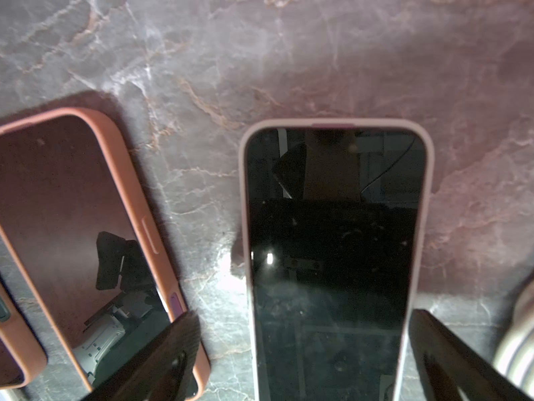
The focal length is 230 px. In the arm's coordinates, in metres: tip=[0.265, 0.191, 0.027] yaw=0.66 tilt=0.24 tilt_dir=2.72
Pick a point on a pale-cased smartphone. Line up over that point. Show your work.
Pale-cased smartphone: at (331, 225)
Spot straight below the gripper: (305, 303)
Error right in the image ≈ 0.011 m
Error up in the image ≈ 0.037 m
Image right, in the arm's axes = (cos(yaw), sin(yaw)) = (cos(0.66), sin(0.66)) = (0.790, 0.613)
Image up, in the arm's axes = (-sin(yaw), cos(yaw)) = (-0.613, 0.790)
Move = error right * image right + error up * image up = 0.011 * (0.790, 0.613) + 0.037 * (-0.613, 0.790) = (-0.014, 0.036) m
Target = tip + move = (0.265, 0.191) + (-0.014, 0.036) = (0.251, 0.227) m
Length of the move = sqrt((-0.014)^2 + 0.036^2) = 0.039 m
Lined up before moving (within 0.02 m)? 0.039 >= 0.02, so no
